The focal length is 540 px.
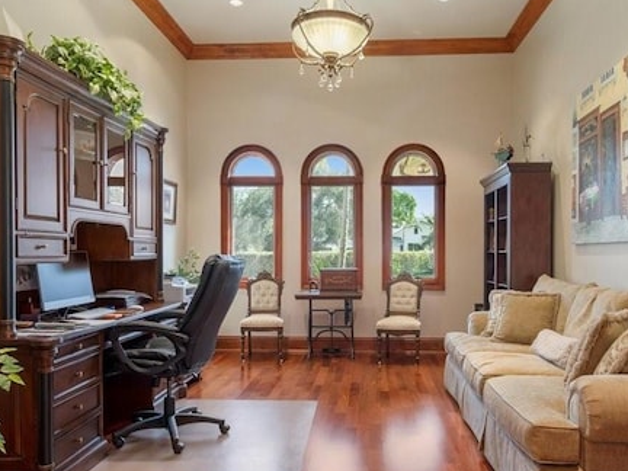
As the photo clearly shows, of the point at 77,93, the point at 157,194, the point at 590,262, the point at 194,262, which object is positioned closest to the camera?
the point at 77,93

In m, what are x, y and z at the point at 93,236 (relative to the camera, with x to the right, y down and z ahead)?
(-1.67, 0.00, 4.28)

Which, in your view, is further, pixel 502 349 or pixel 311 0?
pixel 311 0

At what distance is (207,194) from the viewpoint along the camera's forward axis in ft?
22.3

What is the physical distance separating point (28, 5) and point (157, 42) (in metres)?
2.26

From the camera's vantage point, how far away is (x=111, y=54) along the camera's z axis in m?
4.71

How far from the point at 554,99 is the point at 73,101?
396 centimetres

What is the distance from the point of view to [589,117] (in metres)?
3.95

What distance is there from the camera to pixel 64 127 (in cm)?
326

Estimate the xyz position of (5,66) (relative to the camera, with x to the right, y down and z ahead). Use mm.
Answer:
(-1495, -828, 2723)

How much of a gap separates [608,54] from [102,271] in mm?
4200

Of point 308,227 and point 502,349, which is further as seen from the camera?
point 308,227

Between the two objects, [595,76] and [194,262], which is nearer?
[595,76]

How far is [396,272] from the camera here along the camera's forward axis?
6578mm

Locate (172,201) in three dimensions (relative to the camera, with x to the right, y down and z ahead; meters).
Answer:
(-1.58, -0.39, 6.24)

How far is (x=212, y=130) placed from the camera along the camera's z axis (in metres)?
6.77

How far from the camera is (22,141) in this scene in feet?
9.42

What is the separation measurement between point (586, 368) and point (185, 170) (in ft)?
17.2

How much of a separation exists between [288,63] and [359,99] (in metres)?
0.99

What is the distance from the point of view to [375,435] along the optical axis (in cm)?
368

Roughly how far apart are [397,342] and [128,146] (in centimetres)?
385

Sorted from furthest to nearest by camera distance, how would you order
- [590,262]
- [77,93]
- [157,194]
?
[157,194] → [590,262] → [77,93]

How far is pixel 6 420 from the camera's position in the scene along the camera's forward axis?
288 cm
